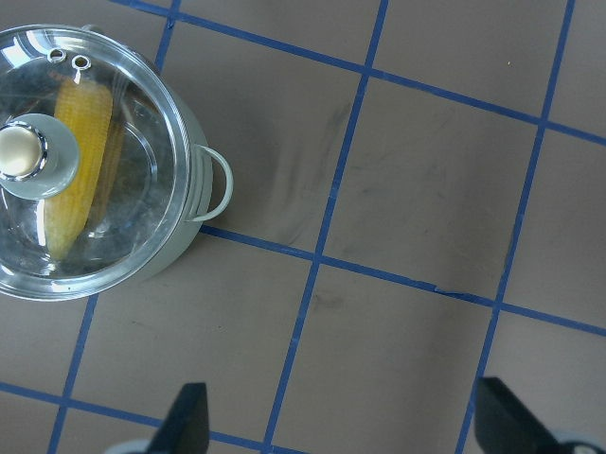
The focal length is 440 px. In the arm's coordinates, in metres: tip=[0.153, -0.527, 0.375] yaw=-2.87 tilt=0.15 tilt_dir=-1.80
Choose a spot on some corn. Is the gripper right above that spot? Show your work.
Corn: at (82, 108)
Spot straight below the gripper: (294, 287)
Offset right in the image: about -0.206 m
Offset up in the image: about 0.186 m
Image right, in the arm's axes = (cos(yaw), sin(yaw)) = (cos(-2.87), sin(-2.87)) = (-0.963, -0.268)
Image up, in the arm's axes = (-sin(yaw), cos(yaw)) = (0.268, -0.963)
Move = offset right * image right + offset up * image up = -0.206 * (-0.963, -0.268) + 0.186 * (0.268, -0.963) = (0.248, -0.124) m
New position = tip + move = (0.153, -0.527) + (0.248, -0.124) = (0.401, -0.651) m
Distance to move = sqrt(0.248^2 + (-0.124)^2) = 0.277 m
Lined up (within 0.02 m)? 0.277 >= 0.02, so no
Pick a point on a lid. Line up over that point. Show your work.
Lid: at (96, 147)
Spot straight below the gripper: (294, 287)
Offset right in the image: about -0.197 m
Offset up in the image: about 0.150 m
Image right, in the arm's axes = (cos(yaw), sin(yaw)) = (cos(-2.87), sin(-2.87)) = (-0.963, -0.268)
Image up, in the arm's axes = (-sin(yaw), cos(yaw)) = (0.268, -0.963)
Move = offset right * image right + offset up * image up = -0.197 * (-0.963, -0.268) + 0.150 * (0.268, -0.963) = (0.230, -0.092) m
New position = tip + move = (0.153, -0.527) + (0.230, -0.092) = (0.383, -0.619) m
Distance to move = sqrt(0.230^2 + (-0.092)^2) = 0.248 m
Already lined up (within 0.02 m)? 0.248 >= 0.02, so no
